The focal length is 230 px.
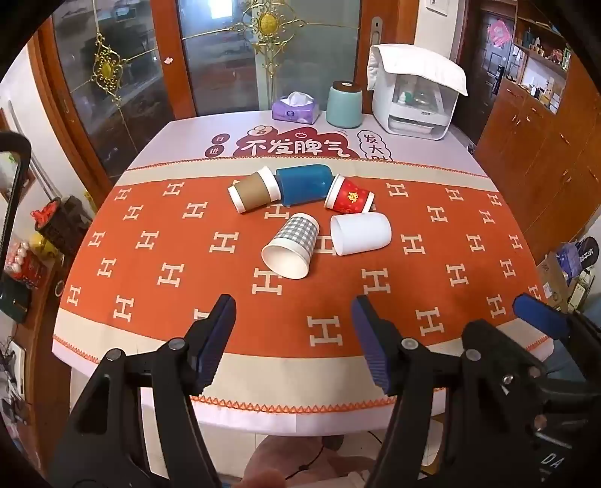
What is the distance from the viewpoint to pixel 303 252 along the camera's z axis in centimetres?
33.5

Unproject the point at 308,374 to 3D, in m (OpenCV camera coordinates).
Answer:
(0.019, 0.194, 0.284)

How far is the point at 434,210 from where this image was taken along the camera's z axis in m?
0.47

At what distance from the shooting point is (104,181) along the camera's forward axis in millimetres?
1023

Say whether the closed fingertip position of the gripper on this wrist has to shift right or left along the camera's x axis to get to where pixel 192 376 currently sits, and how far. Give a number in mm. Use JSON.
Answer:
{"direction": "left", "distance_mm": 37}

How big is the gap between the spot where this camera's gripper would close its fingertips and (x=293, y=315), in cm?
22.5

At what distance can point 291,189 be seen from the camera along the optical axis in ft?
1.47

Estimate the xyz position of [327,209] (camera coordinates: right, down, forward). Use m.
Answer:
(0.065, -0.056, 0.465)

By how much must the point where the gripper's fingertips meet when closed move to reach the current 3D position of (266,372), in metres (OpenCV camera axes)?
(-0.040, 0.157, 0.155)

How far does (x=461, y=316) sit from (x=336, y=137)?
0.58m

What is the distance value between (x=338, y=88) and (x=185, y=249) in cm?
61.5

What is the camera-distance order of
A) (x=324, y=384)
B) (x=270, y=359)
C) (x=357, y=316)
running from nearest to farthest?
(x=357, y=316)
(x=324, y=384)
(x=270, y=359)

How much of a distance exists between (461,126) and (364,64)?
3.22m

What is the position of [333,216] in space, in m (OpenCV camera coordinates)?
(0.066, -0.035, 0.391)

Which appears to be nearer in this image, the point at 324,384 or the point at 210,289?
the point at 324,384

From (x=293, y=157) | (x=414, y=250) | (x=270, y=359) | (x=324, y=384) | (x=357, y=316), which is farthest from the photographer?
(x=293, y=157)

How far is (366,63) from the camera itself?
626mm

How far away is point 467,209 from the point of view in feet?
1.54

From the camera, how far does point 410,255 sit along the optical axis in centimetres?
39.8

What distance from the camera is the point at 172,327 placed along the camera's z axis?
0.32 metres

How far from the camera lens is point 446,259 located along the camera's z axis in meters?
0.39

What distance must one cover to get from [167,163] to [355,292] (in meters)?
0.61

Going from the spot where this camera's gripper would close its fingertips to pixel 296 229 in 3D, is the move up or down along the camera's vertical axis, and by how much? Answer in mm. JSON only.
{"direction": "up", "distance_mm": 46}

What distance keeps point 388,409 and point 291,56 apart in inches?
39.22

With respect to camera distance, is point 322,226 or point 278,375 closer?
point 278,375

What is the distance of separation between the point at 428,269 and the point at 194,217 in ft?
1.57
